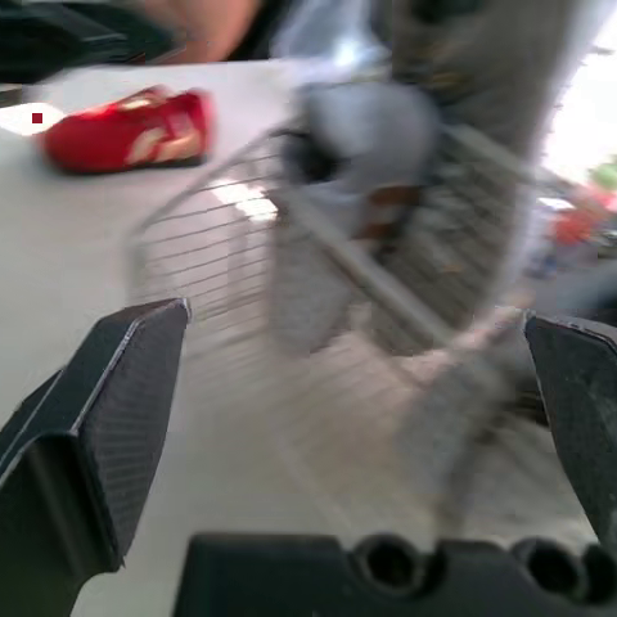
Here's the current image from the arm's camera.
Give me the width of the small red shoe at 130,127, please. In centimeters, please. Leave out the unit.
6.2
